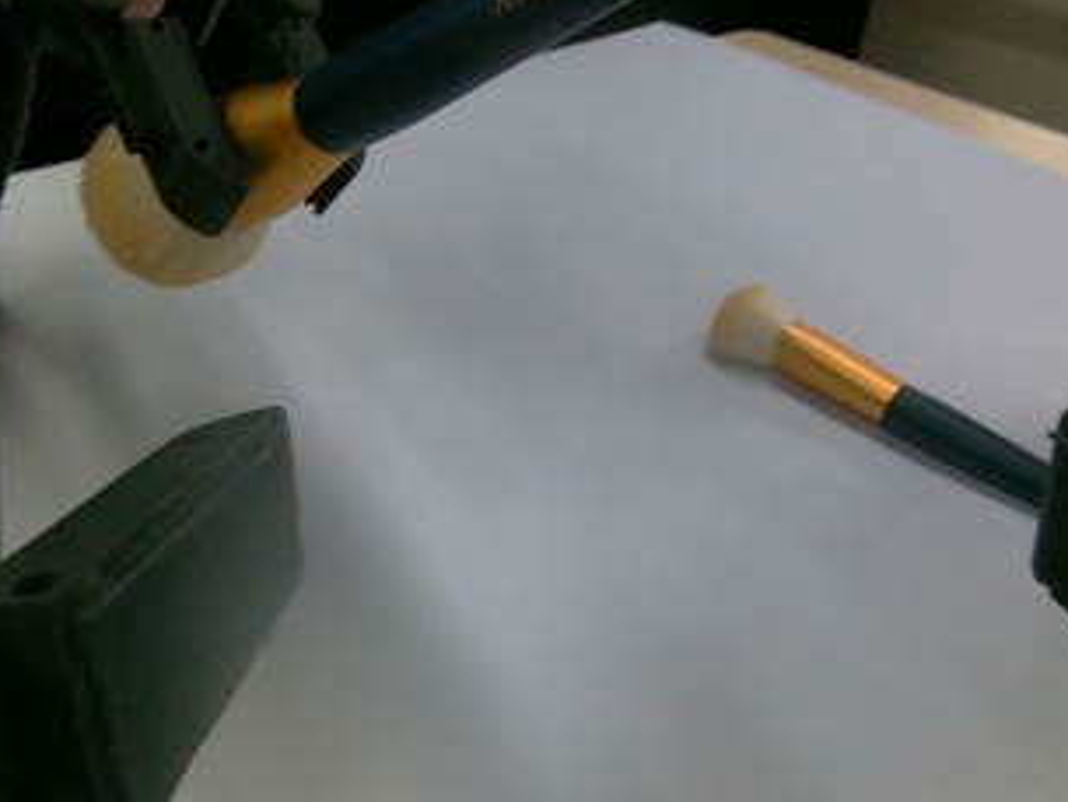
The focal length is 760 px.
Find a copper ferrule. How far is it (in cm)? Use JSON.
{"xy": [817, 362], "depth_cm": 27.2}
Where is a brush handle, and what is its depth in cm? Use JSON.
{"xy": [390, 78], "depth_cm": 13.2}
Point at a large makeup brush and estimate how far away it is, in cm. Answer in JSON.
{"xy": [754, 337], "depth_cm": 28.2}
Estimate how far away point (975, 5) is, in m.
1.44
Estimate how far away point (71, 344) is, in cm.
31.8
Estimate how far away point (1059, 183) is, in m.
0.40
